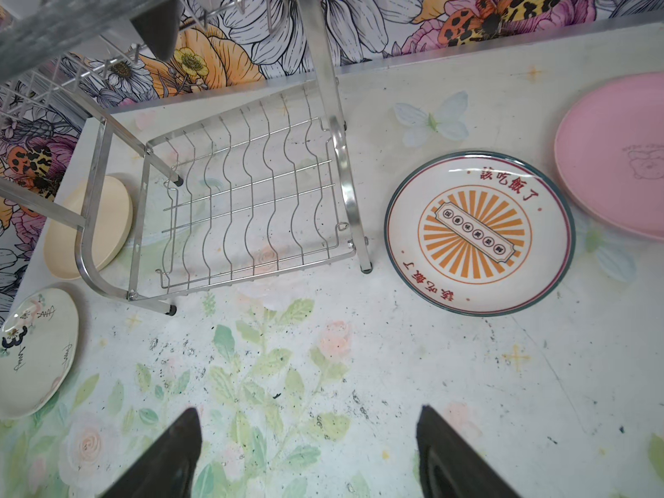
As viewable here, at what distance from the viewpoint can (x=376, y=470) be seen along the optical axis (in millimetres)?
300

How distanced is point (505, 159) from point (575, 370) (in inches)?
9.17

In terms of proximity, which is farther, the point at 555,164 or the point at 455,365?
the point at 555,164

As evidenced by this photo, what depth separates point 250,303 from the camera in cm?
39.3

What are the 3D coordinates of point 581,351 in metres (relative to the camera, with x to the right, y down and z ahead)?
(0.257, 0.100, 0.308)

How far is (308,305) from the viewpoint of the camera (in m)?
0.38

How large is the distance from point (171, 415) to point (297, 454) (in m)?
0.19

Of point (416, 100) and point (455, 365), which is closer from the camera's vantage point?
point (455, 365)

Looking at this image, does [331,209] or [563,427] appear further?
[331,209]

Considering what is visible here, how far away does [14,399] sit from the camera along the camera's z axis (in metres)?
0.41

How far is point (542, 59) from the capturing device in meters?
0.44

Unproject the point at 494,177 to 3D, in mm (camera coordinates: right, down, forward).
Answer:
(204, -83, 379)

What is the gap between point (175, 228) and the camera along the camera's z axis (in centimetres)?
46.5

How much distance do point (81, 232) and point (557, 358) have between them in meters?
0.54

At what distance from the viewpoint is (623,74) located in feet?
1.33

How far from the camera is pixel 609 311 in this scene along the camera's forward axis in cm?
31.7

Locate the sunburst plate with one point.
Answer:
[477,233]

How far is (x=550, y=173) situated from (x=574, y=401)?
24.7 cm
